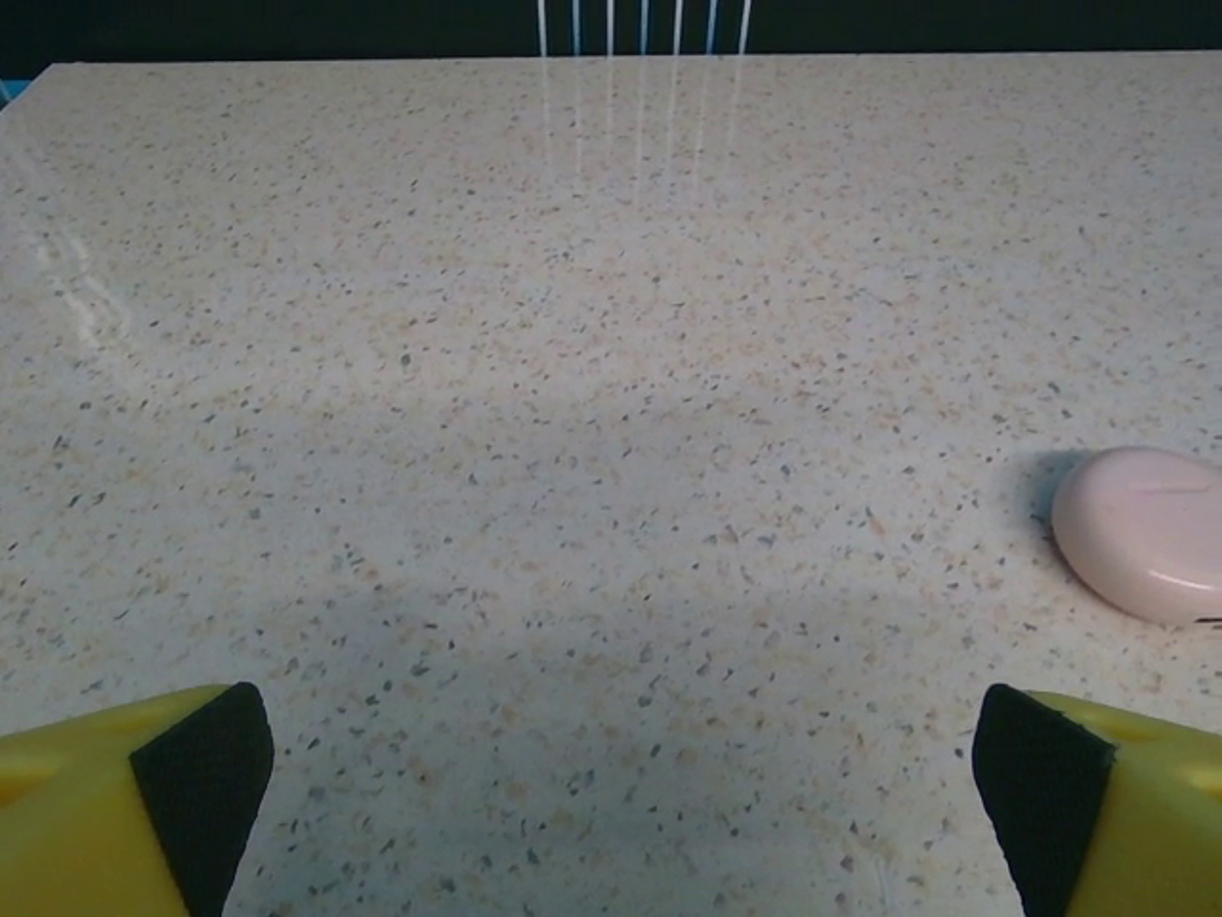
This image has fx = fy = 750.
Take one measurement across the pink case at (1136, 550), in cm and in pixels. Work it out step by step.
True span: about 4.5 cm
Endpoints: (1136, 447), (1136, 616)
Apparent span = 616 - 447 = 169 px
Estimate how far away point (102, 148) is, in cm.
33.8
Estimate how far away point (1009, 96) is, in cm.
38.0
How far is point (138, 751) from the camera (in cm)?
7.3
